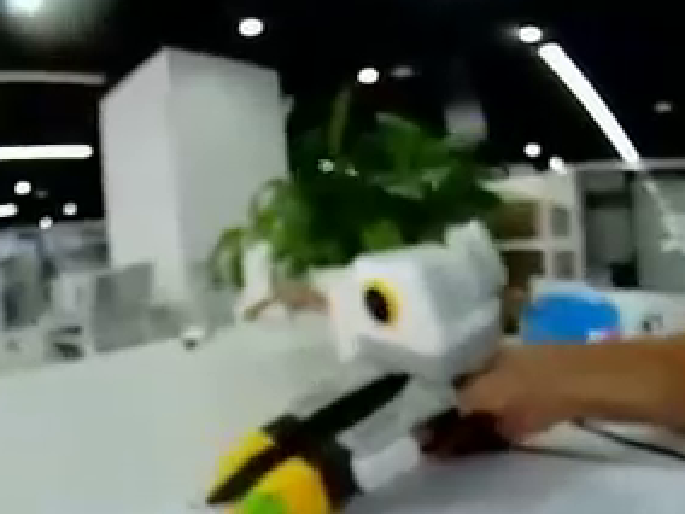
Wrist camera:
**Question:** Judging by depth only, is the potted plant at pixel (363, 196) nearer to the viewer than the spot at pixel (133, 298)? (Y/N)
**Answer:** Y

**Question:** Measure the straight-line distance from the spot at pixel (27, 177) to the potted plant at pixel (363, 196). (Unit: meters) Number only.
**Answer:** 5.22

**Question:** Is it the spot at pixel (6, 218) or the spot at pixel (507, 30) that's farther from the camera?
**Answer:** spot at pixel (6, 218)

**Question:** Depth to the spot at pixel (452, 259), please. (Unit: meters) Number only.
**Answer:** 0.27

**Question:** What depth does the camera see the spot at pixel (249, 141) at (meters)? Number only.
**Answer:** 3.70

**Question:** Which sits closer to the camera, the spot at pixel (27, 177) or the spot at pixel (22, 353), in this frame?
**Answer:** spot at pixel (22, 353)

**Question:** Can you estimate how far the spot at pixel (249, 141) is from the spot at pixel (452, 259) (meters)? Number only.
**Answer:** 3.61

